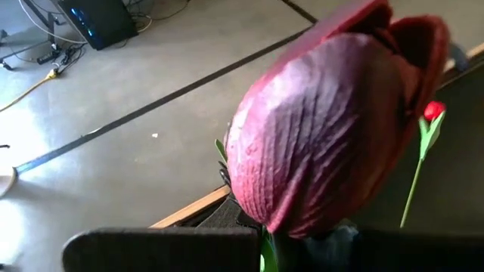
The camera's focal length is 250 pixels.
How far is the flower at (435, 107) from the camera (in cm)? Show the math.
Real size ≈ 4.9 cm
Endpoints: (425, 118), (441, 102)
Size in pixels = √((441 - 425)² + (118 - 102)²) = 23 px
Depth = focal length · real size / size in pixels = 250 · 4.9 / 23 = 53.3 cm
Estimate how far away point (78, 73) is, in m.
2.310
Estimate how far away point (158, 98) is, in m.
1.961
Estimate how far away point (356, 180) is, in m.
0.069
